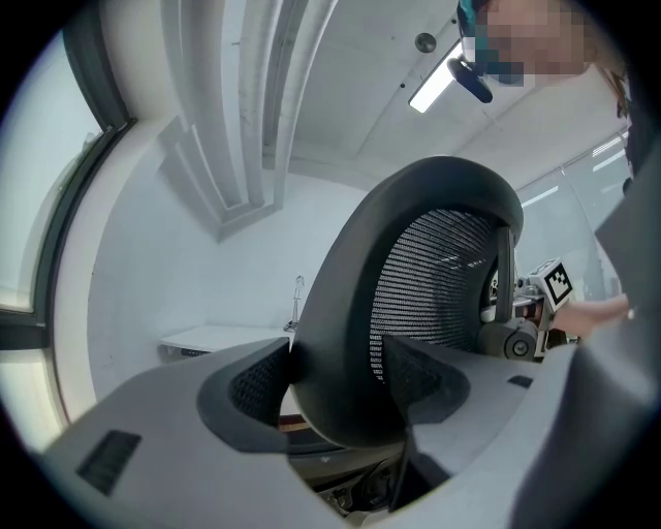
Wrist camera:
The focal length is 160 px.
Which is nearer to the camera, would you say: point <198, 241> or point <216, 292>?
Point <198, 241>.

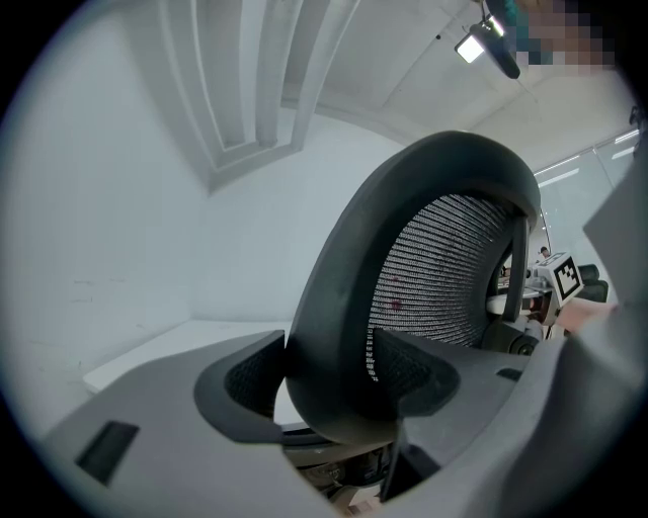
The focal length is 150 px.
Which is nearer to the camera, would you say: point <321, 140> or point <371, 126>?
Point <321, 140>.

